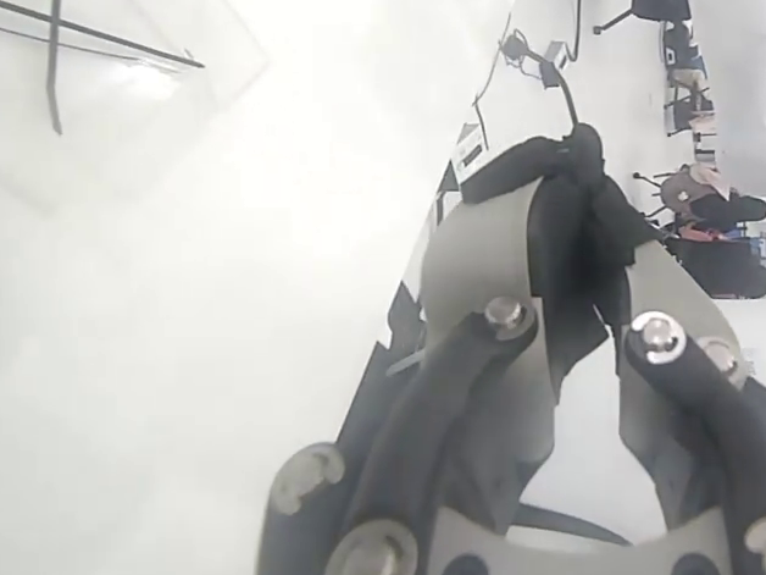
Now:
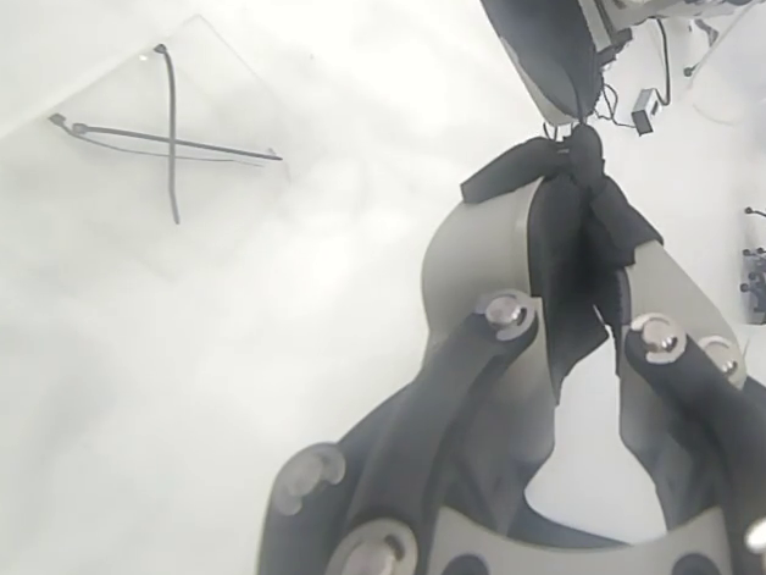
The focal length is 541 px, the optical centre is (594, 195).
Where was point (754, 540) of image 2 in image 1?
on the gripper
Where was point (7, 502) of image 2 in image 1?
out of view
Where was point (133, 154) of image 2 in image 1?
out of view
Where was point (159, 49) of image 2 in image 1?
out of view
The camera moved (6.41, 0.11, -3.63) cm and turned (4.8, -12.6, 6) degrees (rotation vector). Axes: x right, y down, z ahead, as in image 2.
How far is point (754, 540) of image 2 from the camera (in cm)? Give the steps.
In image 1: it moves with the camera, so can't triangulate
Depth ≈ 6.0 cm
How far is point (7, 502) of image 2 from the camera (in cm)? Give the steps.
In image 1: out of view, so can't triangulate
Depth ≈ 21.6 cm
